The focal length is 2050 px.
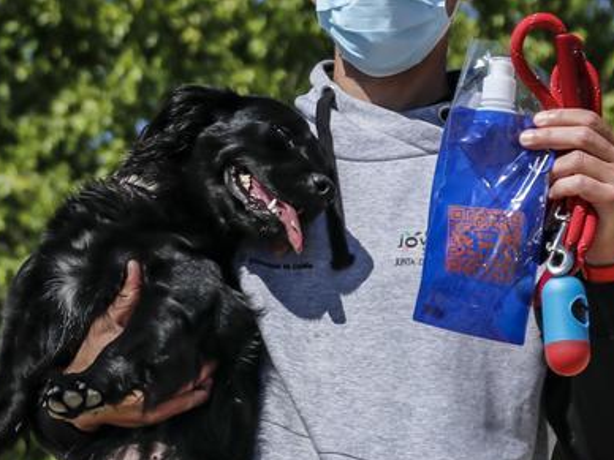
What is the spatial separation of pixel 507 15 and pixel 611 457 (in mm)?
18732

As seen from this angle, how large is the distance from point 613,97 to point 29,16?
593 centimetres

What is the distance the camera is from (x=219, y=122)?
9.81 feet

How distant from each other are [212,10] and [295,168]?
56.3 ft

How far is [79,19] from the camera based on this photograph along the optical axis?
799 inches

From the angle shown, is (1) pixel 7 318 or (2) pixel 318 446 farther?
(1) pixel 7 318

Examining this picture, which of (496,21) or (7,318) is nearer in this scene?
(7,318)

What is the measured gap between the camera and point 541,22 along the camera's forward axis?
2647 mm

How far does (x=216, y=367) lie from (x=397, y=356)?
36 centimetres

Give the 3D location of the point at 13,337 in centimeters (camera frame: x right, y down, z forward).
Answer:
(-47, 17, 324)

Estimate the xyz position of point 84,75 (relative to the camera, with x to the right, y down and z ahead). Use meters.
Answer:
(-2.19, -1.53, 20.23)

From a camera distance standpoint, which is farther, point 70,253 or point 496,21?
point 496,21

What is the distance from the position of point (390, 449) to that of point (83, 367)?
70cm

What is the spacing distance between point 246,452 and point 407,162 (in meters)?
0.44

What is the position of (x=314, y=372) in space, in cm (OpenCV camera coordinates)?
(1, 18, 253)

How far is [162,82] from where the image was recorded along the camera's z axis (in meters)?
19.5

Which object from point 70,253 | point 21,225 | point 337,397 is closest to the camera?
point 337,397

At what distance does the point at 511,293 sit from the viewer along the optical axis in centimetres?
254

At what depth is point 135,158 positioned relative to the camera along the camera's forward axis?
3114 millimetres

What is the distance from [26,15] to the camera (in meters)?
20.8

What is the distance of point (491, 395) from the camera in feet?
8.21

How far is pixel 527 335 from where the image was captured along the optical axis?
254 cm

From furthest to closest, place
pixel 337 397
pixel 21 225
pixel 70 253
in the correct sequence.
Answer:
pixel 21 225 → pixel 70 253 → pixel 337 397
